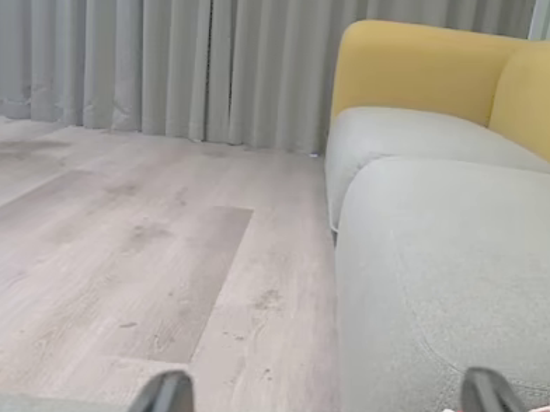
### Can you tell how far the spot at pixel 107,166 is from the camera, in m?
2.768 meters

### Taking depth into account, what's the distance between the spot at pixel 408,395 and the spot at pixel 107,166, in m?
2.327 meters

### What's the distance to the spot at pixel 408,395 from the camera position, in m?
0.591 meters

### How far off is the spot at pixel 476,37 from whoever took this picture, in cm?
272.5 centimeters

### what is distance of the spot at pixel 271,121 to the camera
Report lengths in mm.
3608 millimeters

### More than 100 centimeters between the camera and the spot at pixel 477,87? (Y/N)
Y

